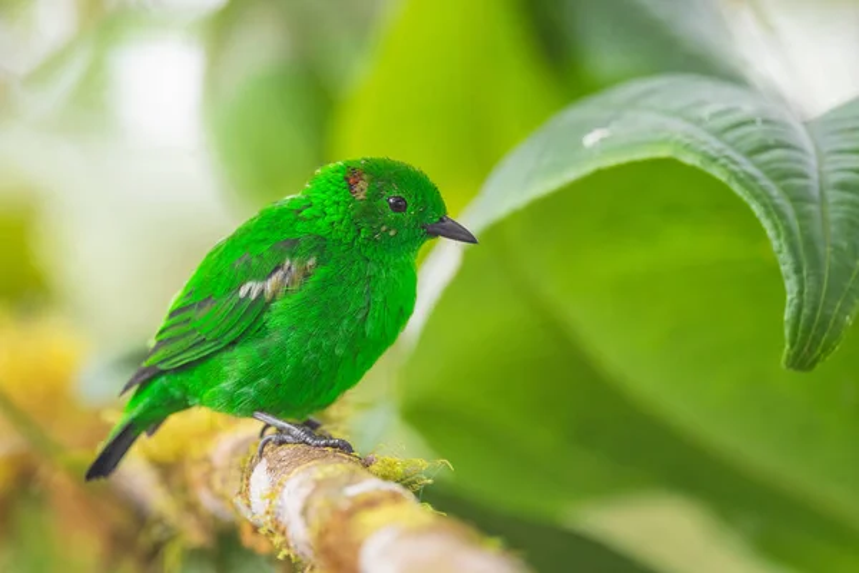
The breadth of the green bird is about 0.048 m.
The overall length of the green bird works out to 0.113 m.
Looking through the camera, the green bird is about 0.373 m away.
